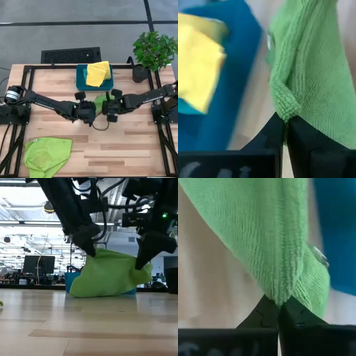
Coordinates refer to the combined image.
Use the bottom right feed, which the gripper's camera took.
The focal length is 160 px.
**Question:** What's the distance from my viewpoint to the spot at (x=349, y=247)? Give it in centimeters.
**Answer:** 19.1 centimeters.

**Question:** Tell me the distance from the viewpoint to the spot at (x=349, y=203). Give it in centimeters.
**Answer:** 17.9 centimeters.

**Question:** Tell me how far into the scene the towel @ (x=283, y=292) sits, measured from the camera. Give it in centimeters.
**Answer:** 9.5 centimeters.

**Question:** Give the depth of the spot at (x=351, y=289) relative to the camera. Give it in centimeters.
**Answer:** 20.2 centimeters.

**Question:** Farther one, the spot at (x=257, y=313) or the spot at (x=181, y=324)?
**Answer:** The spot at (x=181, y=324).

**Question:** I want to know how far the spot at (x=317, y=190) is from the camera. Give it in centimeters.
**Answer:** 22.1 centimeters.

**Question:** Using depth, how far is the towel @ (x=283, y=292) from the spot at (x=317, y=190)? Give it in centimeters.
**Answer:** 18.3 centimeters.

